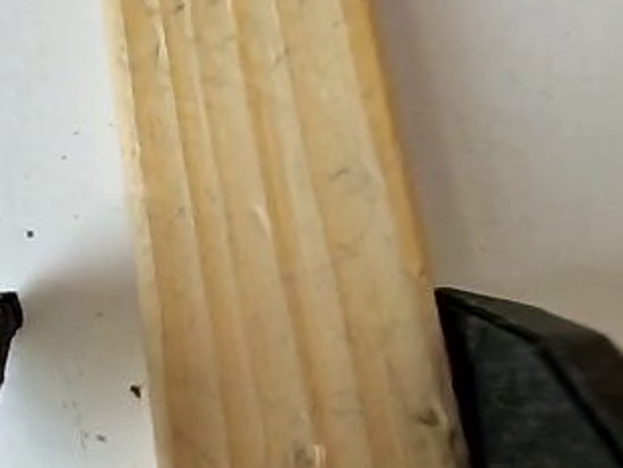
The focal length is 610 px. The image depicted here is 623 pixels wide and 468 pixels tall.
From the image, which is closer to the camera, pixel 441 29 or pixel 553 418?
pixel 553 418

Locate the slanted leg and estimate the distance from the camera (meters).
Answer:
(276, 254), 0.091 meters

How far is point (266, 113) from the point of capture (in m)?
0.096

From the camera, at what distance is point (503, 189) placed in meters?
0.118

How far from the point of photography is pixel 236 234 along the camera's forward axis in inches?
3.57

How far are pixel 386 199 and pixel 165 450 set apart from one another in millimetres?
49

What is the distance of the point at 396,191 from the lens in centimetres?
9.6

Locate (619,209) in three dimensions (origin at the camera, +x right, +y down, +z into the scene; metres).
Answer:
(0.054, -0.004, 0.121)

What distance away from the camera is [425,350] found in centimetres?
8.9

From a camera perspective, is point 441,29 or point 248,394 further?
point 441,29

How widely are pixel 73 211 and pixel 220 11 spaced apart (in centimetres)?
4.2

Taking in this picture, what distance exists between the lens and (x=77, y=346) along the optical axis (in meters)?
0.096

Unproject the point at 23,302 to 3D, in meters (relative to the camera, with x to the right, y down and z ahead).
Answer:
(-0.048, 0.011, 0.096)

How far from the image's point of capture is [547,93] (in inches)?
4.91

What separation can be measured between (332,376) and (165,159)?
41 mm

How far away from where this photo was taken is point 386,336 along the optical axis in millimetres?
89

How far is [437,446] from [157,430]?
38mm
